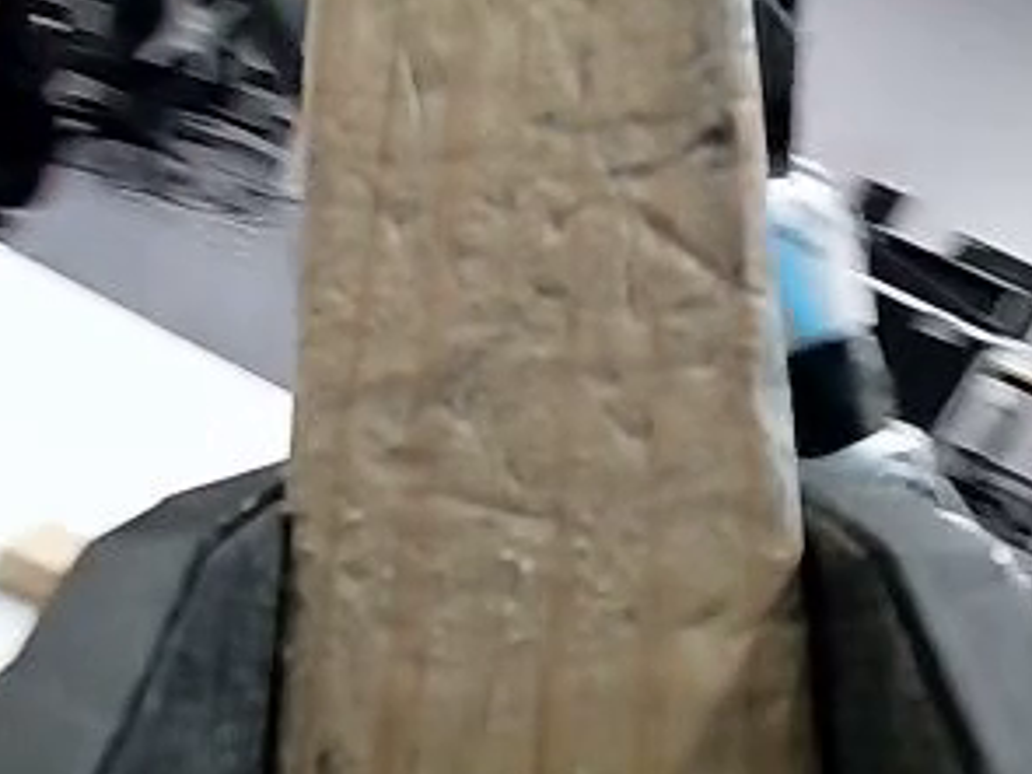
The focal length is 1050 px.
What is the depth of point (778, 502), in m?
0.08
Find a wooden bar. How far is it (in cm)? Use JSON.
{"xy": [543, 660], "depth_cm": 7.8}
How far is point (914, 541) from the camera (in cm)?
7.2
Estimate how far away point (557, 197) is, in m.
0.09
